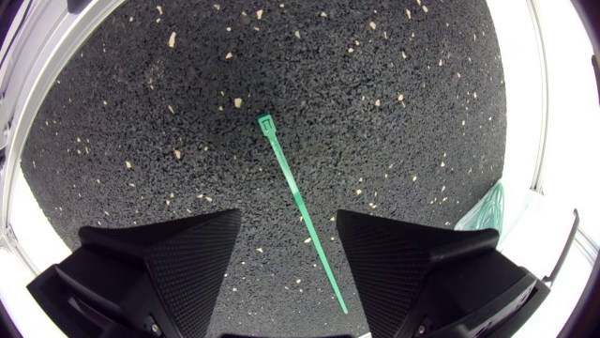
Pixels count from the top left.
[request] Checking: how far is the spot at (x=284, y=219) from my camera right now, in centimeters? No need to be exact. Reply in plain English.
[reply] In this image, the depth of the spot at (x=284, y=219) is roughly 16 centimeters.
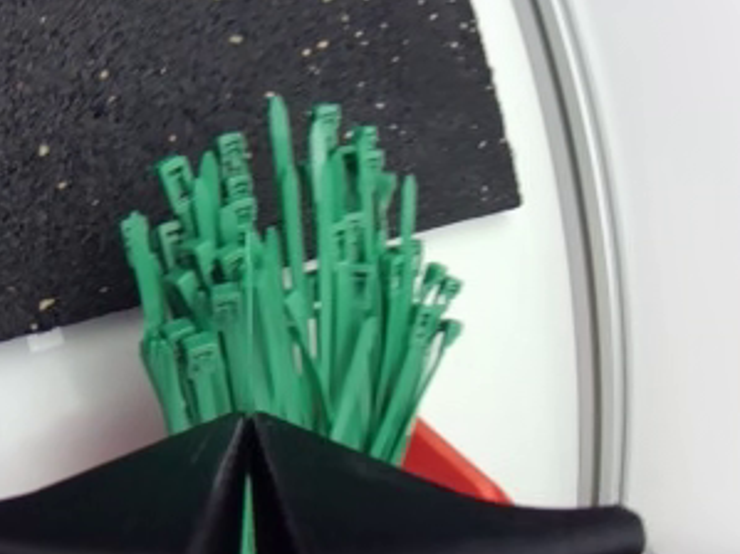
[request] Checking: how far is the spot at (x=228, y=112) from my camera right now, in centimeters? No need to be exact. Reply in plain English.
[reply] In this image, the depth of the spot at (x=228, y=112) is roughly 24 centimeters.
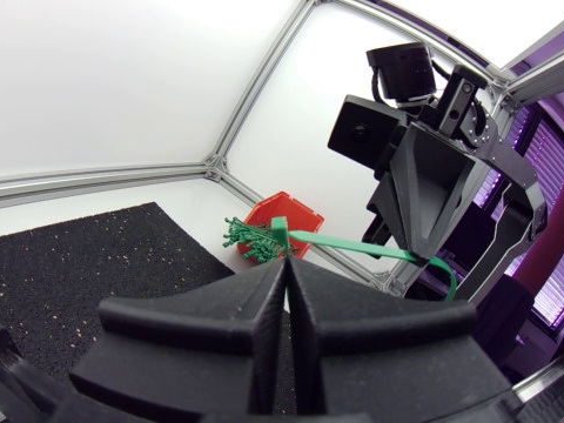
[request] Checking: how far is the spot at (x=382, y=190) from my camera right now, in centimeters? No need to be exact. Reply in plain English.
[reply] In this image, the depth of the spot at (x=382, y=190) is roughly 16 centimeters.
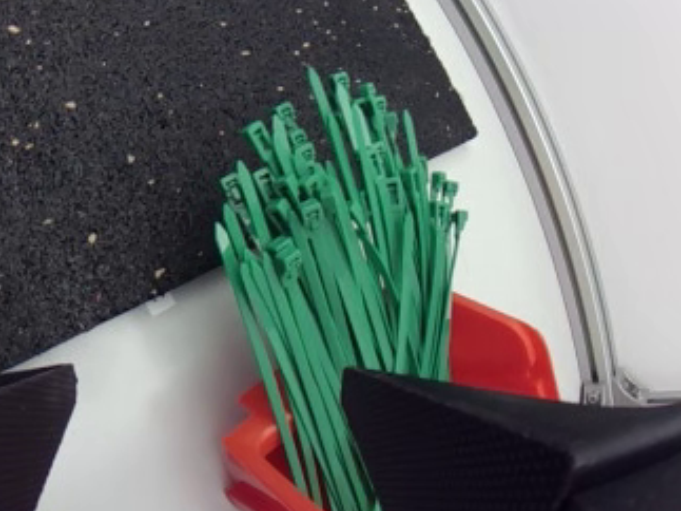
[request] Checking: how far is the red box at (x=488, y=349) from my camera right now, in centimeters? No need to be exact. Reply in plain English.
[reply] In this image, the depth of the red box at (x=488, y=349) is roughly 24 centimeters.
